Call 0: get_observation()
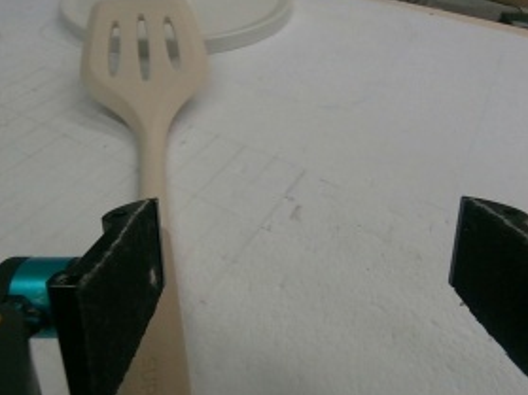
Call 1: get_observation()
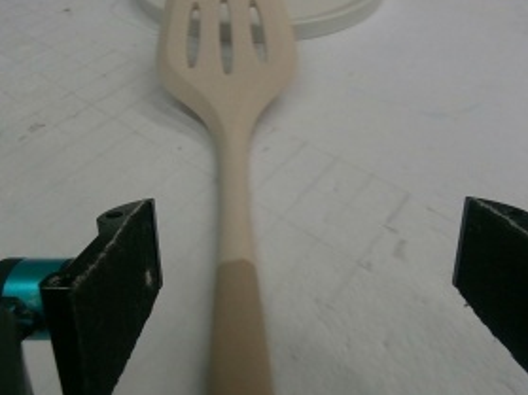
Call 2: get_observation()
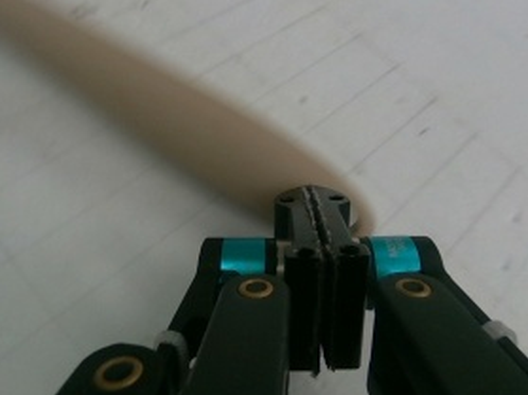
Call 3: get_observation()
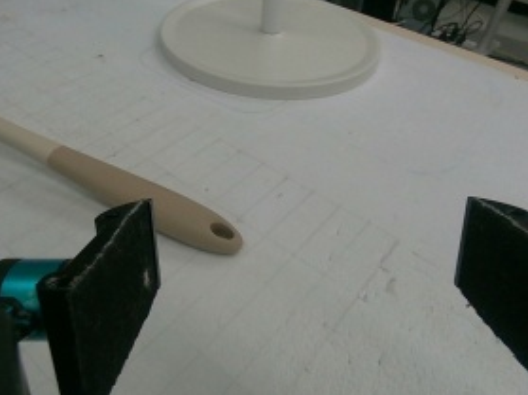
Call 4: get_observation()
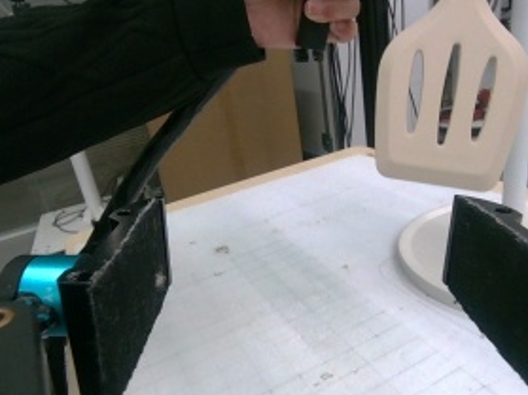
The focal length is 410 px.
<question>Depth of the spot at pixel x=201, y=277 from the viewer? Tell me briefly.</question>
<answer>Roughly 447 mm.</answer>
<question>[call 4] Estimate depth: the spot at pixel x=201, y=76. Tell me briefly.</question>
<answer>303 mm.</answer>
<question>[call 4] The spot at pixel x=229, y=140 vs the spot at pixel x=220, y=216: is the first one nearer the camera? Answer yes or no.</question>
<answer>No.</answer>
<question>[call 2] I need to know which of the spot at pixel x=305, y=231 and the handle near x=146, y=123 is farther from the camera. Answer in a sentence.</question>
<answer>The handle near x=146, y=123 is the farther one.</answer>
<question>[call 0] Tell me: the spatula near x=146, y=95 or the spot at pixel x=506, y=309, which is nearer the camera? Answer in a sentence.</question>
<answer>It looks like the spot at pixel x=506, y=309 is nearer.</answer>
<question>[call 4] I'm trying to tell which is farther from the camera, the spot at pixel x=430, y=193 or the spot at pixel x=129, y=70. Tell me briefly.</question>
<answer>Looks like the spot at pixel x=430, y=193.</answer>
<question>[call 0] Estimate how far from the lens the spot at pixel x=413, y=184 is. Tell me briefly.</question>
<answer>Estimated at 219 mm.</answer>
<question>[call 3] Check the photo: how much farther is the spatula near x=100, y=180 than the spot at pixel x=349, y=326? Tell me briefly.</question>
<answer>Close to 32 mm.</answer>
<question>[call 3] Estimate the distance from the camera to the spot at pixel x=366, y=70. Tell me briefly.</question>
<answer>Roughly 351 mm.</answer>
